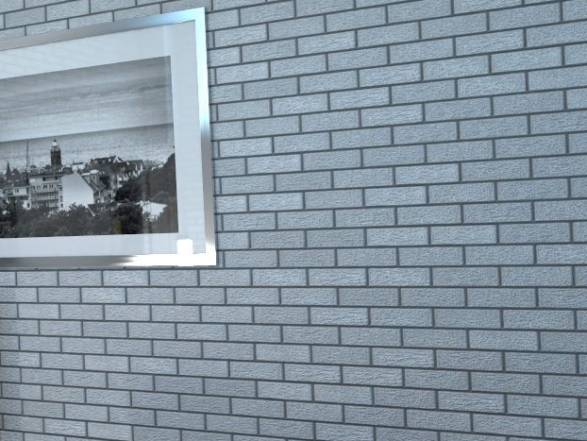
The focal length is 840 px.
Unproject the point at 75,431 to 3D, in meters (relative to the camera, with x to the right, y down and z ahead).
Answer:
(-0.94, 0.91, 3.61)

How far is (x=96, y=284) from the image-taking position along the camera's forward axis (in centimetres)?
354

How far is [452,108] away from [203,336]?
4.33 ft

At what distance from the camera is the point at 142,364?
11.3 ft

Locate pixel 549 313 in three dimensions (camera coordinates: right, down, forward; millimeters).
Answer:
(845, 305, 2787)

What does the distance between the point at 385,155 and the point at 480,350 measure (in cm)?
75

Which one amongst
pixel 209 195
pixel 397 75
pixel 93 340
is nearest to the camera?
pixel 397 75

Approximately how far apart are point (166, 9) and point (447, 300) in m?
1.59

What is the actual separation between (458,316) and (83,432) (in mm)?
1721

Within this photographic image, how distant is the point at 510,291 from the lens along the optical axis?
284 cm

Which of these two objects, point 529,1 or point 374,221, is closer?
point 529,1

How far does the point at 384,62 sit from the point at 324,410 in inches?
51.0

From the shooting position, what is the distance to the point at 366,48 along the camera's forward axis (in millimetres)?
3008

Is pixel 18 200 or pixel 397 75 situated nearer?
pixel 397 75

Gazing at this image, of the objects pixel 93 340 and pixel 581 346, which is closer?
pixel 581 346

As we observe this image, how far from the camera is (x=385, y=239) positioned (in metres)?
3.01

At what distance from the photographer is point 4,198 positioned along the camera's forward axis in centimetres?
371

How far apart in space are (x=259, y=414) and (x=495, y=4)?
1.74 m

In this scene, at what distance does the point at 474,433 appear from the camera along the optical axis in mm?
2906

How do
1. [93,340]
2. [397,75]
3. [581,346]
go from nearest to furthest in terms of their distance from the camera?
[581,346] < [397,75] < [93,340]

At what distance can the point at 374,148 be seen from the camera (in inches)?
119

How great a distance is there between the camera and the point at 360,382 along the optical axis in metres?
3.07

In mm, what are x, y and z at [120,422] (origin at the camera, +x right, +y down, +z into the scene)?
(-727, 847, 3515)
